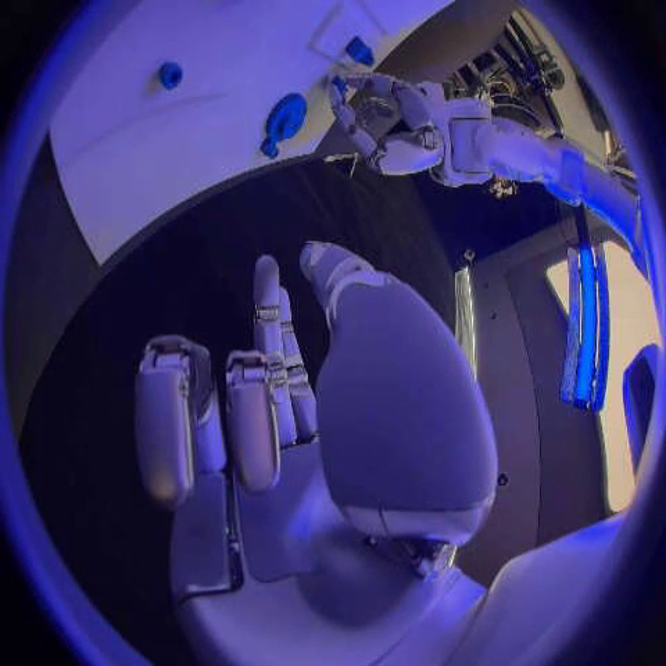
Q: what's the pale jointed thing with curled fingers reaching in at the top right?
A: It's a robot hand on an arm.
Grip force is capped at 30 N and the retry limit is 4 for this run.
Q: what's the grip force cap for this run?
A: 30 N
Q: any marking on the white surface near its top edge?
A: Yes, there's a faint square-like outline on it.
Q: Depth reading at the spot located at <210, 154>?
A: Around 14.4 centimetres.
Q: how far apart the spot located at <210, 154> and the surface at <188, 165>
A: Around 2.8 centimetres.
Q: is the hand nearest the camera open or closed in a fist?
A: open, not a fist
